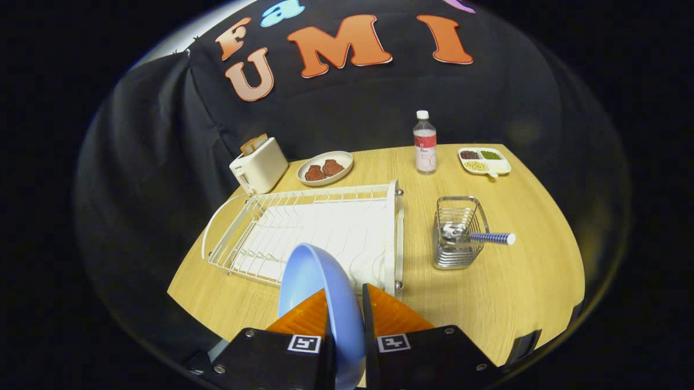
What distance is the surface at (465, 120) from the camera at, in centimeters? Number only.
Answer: 57.5
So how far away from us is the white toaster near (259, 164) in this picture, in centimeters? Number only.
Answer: 56.0
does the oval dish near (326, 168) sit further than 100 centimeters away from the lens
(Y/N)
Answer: N.
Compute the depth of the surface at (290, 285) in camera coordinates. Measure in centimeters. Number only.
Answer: 21.4
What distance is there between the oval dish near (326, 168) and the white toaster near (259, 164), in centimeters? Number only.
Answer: 21.9
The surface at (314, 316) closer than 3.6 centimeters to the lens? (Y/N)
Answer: N.
